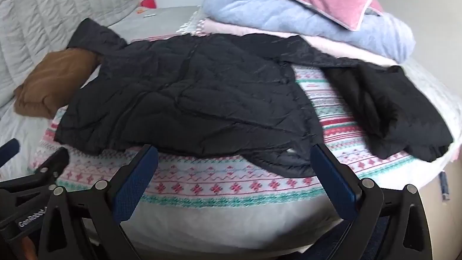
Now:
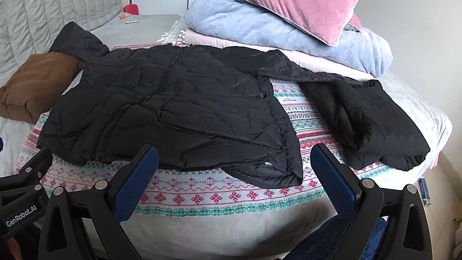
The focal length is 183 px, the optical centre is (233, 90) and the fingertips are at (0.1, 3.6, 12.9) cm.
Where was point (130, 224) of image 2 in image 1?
[145, 215]
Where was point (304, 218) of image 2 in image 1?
[327, 211]
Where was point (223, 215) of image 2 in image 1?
[242, 206]
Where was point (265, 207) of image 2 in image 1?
[287, 198]
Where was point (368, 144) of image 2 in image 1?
[395, 132]
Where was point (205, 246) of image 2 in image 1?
[222, 239]
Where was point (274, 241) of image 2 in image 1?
[295, 234]
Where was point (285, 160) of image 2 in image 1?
[309, 147]
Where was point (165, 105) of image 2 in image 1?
[183, 92]
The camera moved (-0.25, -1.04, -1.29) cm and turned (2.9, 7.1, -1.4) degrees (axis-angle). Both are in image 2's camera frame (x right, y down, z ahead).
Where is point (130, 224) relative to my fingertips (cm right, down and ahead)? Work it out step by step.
Same point in image 1: (145, 215)
Lens distortion: too large to triangulate
Depth ≈ 17.8 cm
Right of the camera ≈ -14.9 cm
Down from the camera ≈ 19.4 cm
Offset = (right, down, depth) - fingertips = (-14.9, 19.4, 17.8) - (0.1, 3.6, 12.9) = (-15.0, 15.8, 4.9) cm
Would closing now pinch that exact spot? no
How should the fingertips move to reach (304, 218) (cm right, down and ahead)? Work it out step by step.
Same point in image 1: (327, 211)
Lens distortion: too large to triangulate
Depth ≈ 22.1 cm
Right of the camera ≈ 11.2 cm
Down from the camera ≈ 20.3 cm
Offset = (right, down, depth) - fingertips = (11.2, 20.3, 22.1) - (0.1, 3.6, 12.9) = (11.1, 16.7, 9.2) cm
Would closing now pinch that exact spot? no
